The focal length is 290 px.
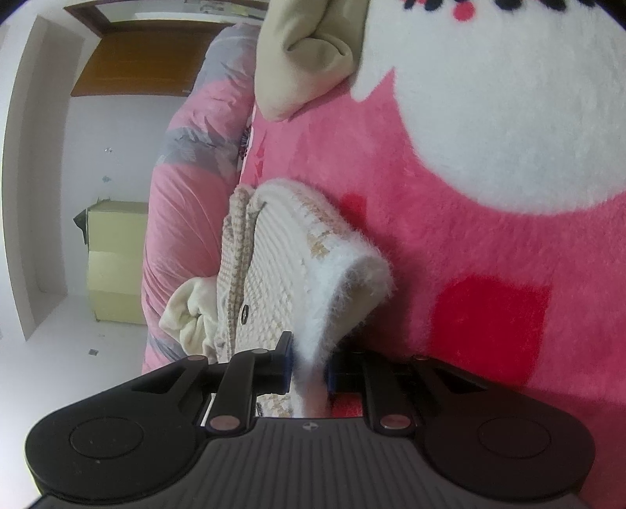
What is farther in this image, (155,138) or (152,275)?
(155,138)

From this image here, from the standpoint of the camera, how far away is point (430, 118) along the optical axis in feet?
0.28

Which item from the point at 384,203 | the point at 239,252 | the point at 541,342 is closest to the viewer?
the point at 541,342

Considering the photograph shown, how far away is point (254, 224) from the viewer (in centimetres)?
45.6

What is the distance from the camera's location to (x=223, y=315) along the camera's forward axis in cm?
52.3

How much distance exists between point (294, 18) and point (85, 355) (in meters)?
2.64

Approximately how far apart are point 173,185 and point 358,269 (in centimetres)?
81.1

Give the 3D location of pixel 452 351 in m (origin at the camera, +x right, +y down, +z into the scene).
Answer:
(0.044, 0.026, 0.082)

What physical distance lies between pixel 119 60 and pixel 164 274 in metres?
2.21

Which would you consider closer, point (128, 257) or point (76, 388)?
point (76, 388)

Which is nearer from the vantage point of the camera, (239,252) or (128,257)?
(239,252)

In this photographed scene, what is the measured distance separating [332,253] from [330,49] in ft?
0.42

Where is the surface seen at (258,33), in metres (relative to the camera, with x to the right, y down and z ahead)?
(-0.168, -0.736, 0.689)

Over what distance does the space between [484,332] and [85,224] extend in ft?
8.82

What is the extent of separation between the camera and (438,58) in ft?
0.25

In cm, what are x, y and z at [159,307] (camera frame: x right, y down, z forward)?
(-47.1, 12.0, 81.9)

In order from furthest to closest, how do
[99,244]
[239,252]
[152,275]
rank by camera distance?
[99,244] → [152,275] → [239,252]

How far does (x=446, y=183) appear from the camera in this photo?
8.1 centimetres

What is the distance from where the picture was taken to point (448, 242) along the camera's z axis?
8.1 cm

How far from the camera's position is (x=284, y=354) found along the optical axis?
0.320ft

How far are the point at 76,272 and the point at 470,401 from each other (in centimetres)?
336.6

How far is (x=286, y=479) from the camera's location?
4.3cm

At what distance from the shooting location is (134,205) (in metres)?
2.19
